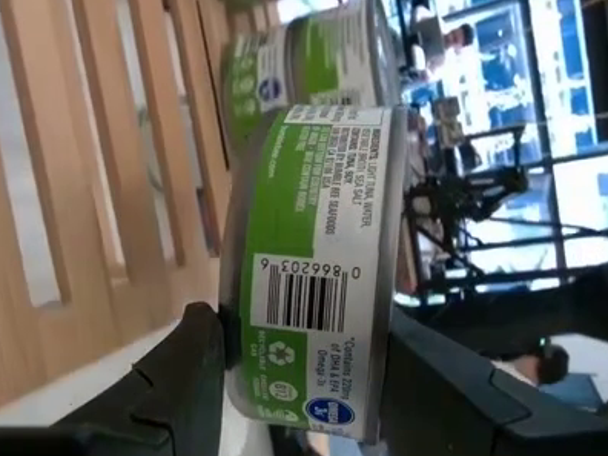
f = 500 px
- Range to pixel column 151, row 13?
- 0.165 m
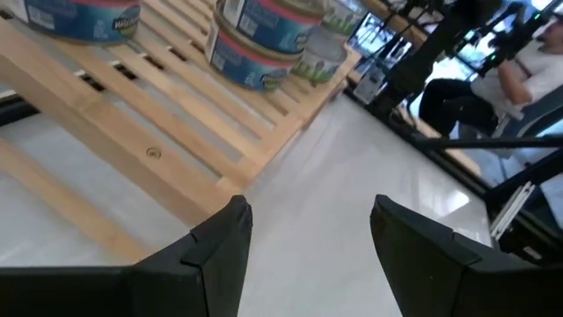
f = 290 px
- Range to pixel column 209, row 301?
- 0.063 m
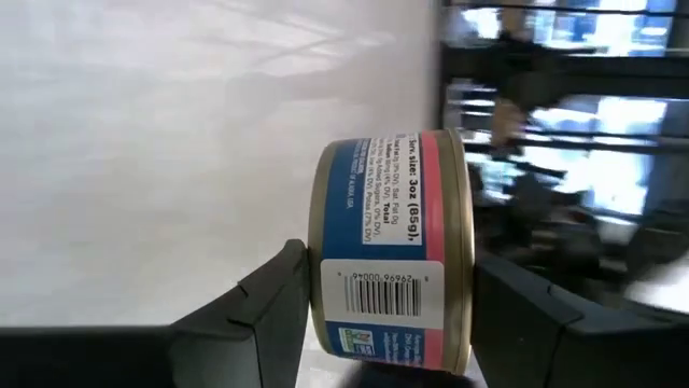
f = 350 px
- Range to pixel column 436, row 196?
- 0.089 m
